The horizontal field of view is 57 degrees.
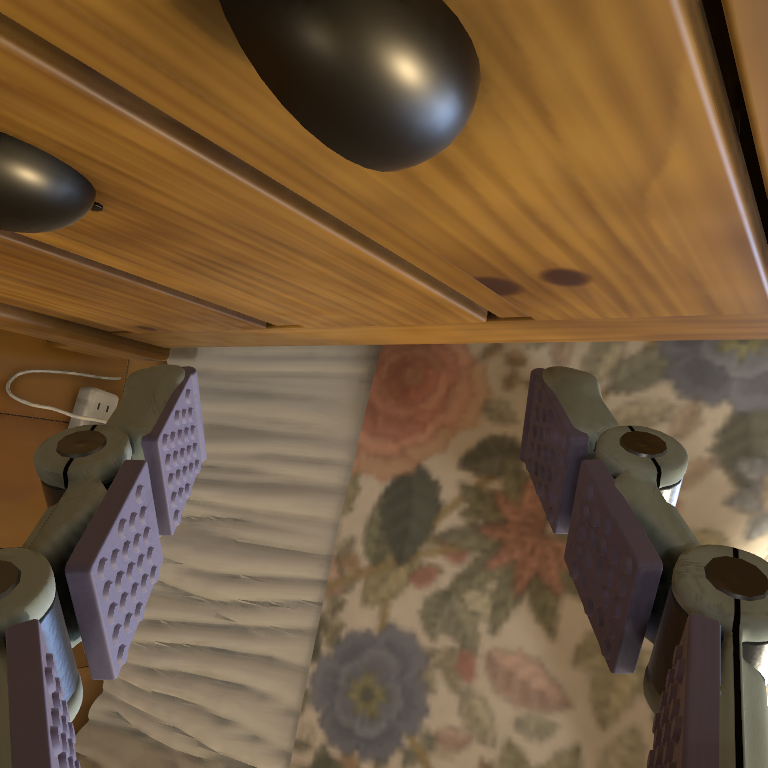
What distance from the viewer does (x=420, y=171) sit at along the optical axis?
25.7 cm

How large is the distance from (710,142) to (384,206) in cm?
12.7

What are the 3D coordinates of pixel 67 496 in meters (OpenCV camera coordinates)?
(-0.048, 0.017, 0.108)

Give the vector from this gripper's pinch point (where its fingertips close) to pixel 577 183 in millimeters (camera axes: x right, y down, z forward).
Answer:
(73, -85, 114)

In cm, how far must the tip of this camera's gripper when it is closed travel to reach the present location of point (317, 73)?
8.8

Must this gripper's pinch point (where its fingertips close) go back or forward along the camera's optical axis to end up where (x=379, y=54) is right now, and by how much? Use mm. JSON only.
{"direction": "forward", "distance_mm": 22}

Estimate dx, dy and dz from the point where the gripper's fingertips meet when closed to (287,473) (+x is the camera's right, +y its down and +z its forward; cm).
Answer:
(-10.0, 8.3, 61.6)

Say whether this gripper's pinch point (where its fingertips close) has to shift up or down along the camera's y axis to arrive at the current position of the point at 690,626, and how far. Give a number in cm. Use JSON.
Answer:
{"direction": "down", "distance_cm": 1.7}

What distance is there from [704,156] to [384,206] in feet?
0.406

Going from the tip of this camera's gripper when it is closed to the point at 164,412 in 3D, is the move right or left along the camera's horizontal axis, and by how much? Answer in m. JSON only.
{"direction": "left", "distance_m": 0.036}

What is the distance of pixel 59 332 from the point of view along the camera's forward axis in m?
0.676

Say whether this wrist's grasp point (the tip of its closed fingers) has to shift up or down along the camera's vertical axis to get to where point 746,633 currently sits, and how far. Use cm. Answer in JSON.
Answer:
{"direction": "down", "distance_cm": 1.8}

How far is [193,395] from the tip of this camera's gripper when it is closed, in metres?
0.037

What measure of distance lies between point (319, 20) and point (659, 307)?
30.0cm

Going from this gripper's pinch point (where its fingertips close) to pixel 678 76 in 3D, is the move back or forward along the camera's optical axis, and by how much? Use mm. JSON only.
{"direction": "forward", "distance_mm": 45}

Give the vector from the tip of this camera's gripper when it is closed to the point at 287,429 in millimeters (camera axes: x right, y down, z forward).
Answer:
(-102, 37, 632)

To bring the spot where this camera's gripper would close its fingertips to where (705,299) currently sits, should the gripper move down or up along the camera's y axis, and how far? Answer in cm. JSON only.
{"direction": "up", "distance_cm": 5.7}

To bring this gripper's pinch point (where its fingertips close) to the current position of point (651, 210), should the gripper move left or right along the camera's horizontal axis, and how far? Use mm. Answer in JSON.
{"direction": "right", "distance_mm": 106}

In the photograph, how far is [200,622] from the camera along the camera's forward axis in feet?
2.496

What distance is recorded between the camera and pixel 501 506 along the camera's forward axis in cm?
62.3
